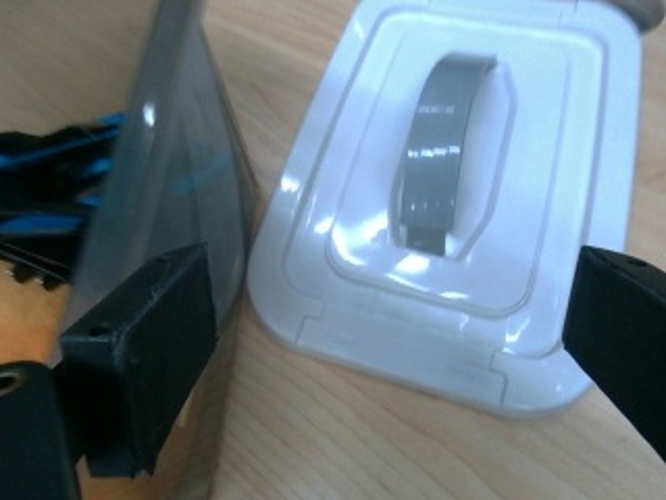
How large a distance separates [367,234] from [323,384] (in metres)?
0.08

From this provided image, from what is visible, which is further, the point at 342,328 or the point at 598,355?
the point at 342,328

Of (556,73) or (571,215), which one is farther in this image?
(556,73)

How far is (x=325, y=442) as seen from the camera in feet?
0.65

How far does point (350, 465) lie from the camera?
0.19 meters

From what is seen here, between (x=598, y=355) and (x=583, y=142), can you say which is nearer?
(x=598, y=355)

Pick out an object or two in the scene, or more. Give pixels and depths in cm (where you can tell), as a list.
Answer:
- dark handle (440, 157): 19.8 cm
- clear box (163, 209)
- white lid (446, 196): 20.0 cm

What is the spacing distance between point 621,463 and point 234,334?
178mm

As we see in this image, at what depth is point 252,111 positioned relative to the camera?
0.28 metres

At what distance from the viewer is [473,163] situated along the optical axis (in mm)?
239

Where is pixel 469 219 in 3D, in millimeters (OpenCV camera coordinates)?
(69, -15, 227)

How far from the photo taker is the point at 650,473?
0.582 feet

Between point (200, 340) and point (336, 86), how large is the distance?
0.22 meters

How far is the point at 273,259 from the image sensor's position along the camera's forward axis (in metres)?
0.23

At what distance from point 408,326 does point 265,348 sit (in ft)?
0.23

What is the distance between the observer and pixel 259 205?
25.0 cm

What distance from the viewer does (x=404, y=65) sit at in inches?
10.77

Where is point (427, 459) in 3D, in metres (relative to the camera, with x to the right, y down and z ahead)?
(0.041, 0.089, 0.191)
